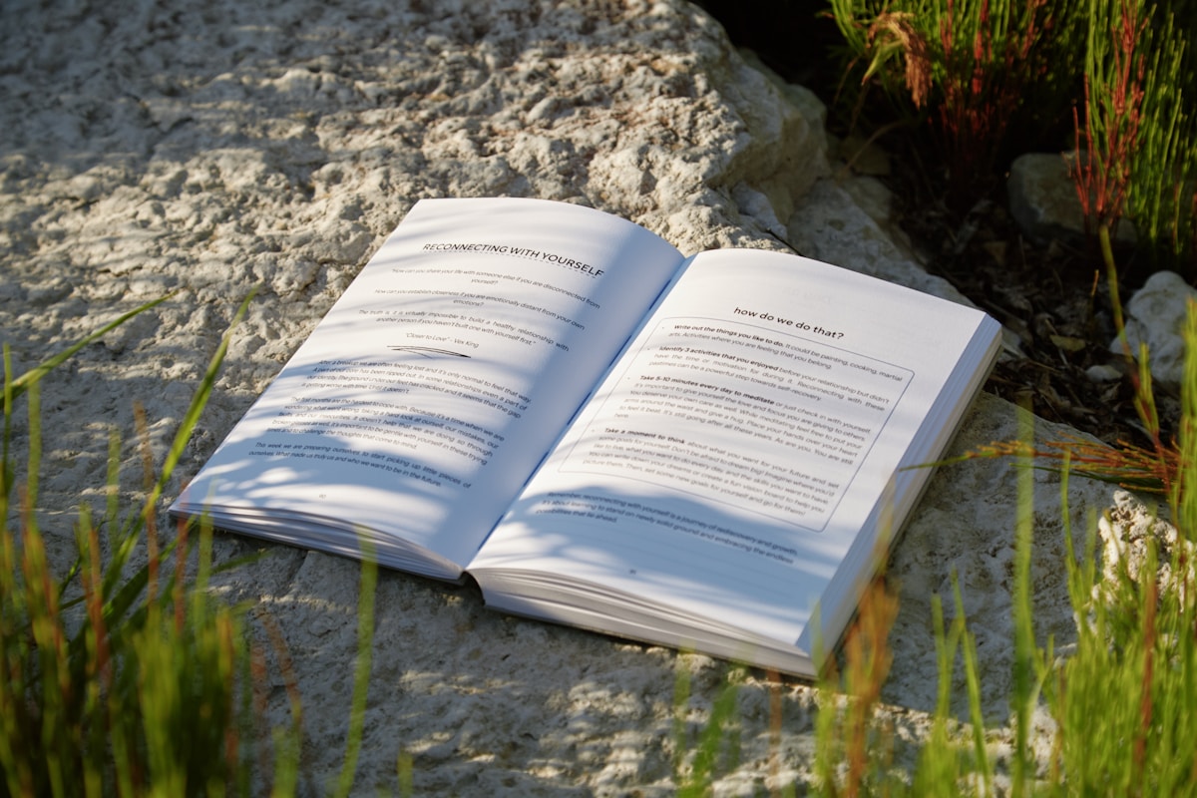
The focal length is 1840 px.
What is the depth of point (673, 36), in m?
0.888
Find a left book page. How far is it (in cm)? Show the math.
Location: (436, 382)
Opposite edges: (245, 533), (633, 223)
Size in the image = √((633 - 245)² + (533 - 223)²) = 497 px
Physical size ≈ 18.3 cm
Depth = focal length · physical size / size in the image = 1840 · 18.3 / 497 = 67.8 cm
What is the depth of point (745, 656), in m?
0.605
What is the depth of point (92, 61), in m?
0.894
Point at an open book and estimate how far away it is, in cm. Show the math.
Location: (608, 426)
Opposite edges: (249, 414), (944, 438)
Size in the image = √((944 - 249)² + (438 - 414)²) = 695 px
Physical size ≈ 24.7 cm
Depth = focal length · physical size / size in the image = 1840 · 24.7 / 695 = 65.4 cm
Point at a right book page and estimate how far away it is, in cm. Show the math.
Location: (747, 451)
Opposite edges: (496, 601), (970, 307)
Size in the image = √((970 - 496)² + (601 - 307)²) = 558 px
Physical size ≈ 19.4 cm
Depth = focal length · physical size / size in the image = 1840 · 19.4 / 558 = 64.0 cm
